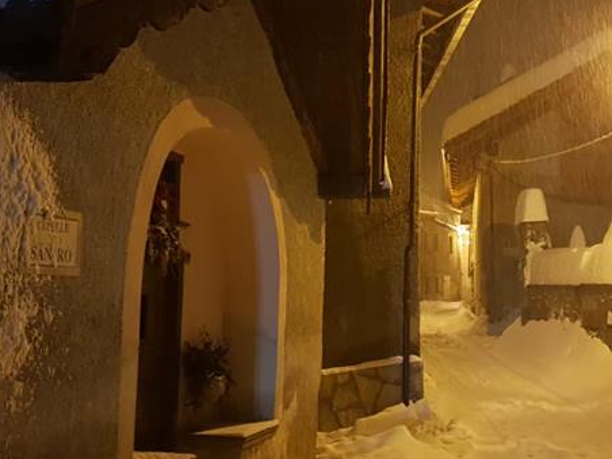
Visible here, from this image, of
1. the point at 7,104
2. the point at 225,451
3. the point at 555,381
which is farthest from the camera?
the point at 555,381

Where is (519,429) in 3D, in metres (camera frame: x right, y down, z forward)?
(2.42, 2.27, 11.47)

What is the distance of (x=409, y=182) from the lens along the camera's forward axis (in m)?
11.9

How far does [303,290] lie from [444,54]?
6443 millimetres

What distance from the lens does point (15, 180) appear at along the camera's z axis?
442 cm

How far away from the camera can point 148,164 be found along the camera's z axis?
5702mm

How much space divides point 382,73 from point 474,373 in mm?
10841

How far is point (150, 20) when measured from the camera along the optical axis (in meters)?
4.45

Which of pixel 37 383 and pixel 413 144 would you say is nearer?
pixel 37 383

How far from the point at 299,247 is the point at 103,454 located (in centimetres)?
357

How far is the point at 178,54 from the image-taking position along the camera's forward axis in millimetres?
6134

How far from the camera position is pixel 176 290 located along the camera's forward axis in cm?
757

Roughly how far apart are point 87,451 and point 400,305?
23.7ft

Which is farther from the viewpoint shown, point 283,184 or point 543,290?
point 543,290

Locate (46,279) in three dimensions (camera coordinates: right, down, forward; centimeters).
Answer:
(-122, 23, 472)

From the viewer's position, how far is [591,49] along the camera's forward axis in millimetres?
20233

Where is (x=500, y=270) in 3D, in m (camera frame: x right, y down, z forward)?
(4.92, 1.02, 25.45)

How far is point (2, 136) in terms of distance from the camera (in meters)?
4.31

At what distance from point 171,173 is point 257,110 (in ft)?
2.66

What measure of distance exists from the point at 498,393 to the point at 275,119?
8.75 m

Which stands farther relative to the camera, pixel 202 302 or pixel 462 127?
pixel 462 127

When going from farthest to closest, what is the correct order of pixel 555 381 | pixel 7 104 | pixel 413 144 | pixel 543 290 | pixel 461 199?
pixel 461 199 → pixel 543 290 → pixel 555 381 → pixel 413 144 → pixel 7 104

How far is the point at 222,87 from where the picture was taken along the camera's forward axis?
6.85 meters
